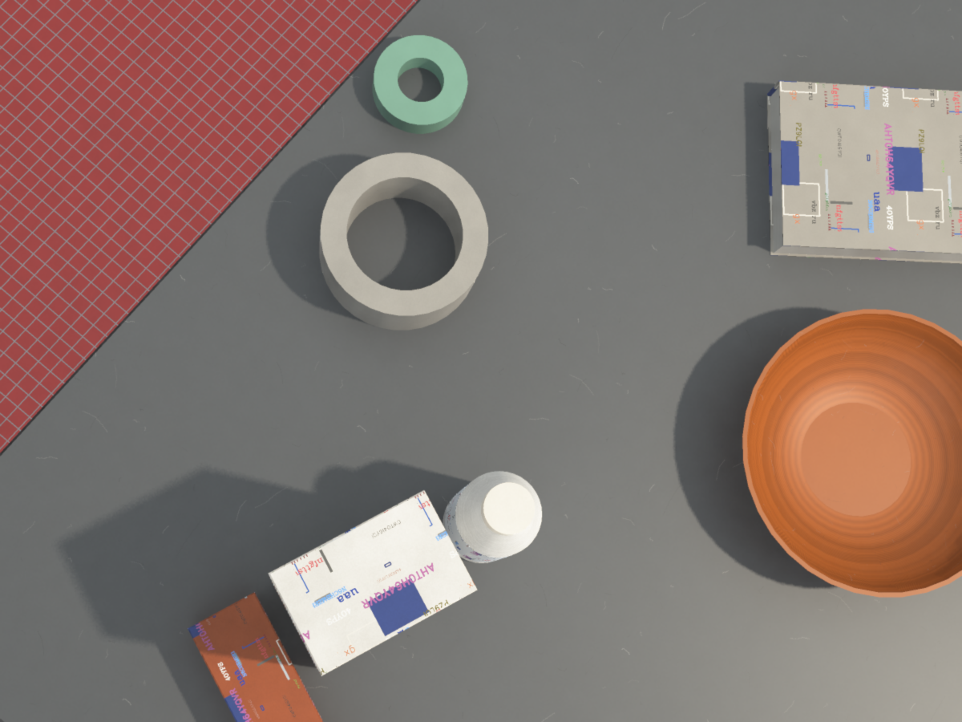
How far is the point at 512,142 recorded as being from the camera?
3.436ft

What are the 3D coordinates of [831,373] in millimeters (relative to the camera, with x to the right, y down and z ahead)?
(241, 9, 1034)

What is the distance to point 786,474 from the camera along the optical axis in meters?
1.024

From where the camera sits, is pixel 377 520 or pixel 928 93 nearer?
pixel 377 520

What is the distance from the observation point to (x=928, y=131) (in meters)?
1.057

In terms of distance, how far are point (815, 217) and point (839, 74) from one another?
123 millimetres

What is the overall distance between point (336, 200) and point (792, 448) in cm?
35.2

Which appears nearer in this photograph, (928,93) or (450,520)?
(450,520)

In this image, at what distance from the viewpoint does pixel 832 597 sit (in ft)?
3.341

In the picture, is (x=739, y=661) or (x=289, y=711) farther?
(x=739, y=661)

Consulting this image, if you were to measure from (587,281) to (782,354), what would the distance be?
0.143m

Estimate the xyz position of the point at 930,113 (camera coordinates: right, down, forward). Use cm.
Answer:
(31.7, -17.4, 105.9)

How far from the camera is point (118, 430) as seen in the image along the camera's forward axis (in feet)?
3.214

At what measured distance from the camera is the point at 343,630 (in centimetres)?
80.7

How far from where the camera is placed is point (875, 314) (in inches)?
39.47

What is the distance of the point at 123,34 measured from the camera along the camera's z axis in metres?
1.917

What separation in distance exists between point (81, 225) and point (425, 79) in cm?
94.0
